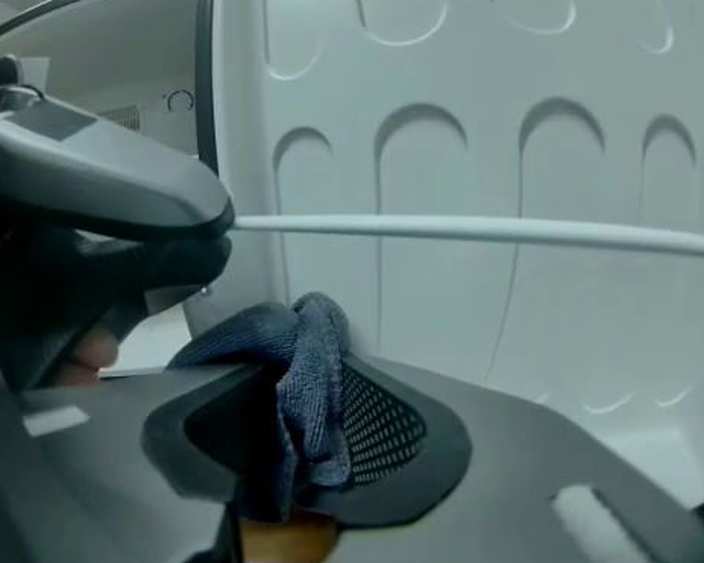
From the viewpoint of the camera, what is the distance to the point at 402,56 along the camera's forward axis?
72 mm

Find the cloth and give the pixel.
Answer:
[284, 345]

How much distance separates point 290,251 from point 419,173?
8.3 centimetres

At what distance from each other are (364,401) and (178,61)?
0.461 metres

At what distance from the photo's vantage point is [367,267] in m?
0.119

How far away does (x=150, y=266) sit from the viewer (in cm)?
5.3

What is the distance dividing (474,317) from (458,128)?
8.6cm

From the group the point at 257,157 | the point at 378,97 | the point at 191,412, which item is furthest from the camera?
the point at 257,157

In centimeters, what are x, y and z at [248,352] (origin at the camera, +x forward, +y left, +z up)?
(8.7, 4.1, -3.0)

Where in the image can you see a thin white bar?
(504, 232)

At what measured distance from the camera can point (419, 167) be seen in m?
0.091

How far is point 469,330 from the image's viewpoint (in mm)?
112

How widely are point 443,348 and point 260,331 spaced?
0.303 feet

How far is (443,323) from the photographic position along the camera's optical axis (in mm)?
116

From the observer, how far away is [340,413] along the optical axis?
0.327 ft

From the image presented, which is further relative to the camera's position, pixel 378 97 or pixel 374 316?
pixel 374 316

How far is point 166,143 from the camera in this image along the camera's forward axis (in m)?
0.254

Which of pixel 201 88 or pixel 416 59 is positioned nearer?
pixel 416 59

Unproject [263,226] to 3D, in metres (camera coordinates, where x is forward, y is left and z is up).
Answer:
(0.066, 0.028, 0.017)
